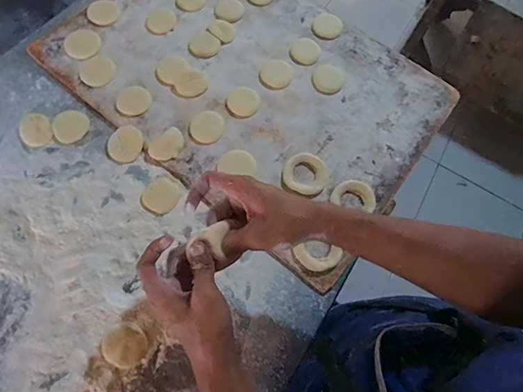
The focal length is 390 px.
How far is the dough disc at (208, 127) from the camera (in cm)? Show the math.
Edge pixels: (188, 127), (224, 127)
Actual size ≈ 5.5 cm
Size in the image = 224 − 188 = 36 px
Distance from the camera = focal length × actual size ÷ size in the image = 390 × 5.5 ÷ 36 = 59.6 cm
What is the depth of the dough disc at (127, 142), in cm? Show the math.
Edge pixels: (125, 125), (125, 164)
Actual size ≈ 5.7 cm
Size in the image = 164 − 125 = 39 px
Distance from the camera = focal length × actual size ÷ size in the image = 390 × 5.7 ÷ 39 = 57.0 cm
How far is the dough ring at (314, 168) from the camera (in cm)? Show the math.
Edge pixels: (281, 175), (328, 175)
Actual size ≈ 6.8 cm
Size in the image = 328 − 281 = 47 px
Distance from the camera = focal length × actual size ÷ size in the image = 390 × 6.8 ÷ 47 = 56.4 cm
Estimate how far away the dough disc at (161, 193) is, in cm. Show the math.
Edge pixels: (172, 180), (150, 212)
Actual size ≈ 5.5 cm
Size in the image = √((172 − 150)² + (212 − 180)²) = 39 px
Distance from the camera = focal length × actual size ÷ size in the image = 390 × 5.5 ÷ 39 = 55.0 cm
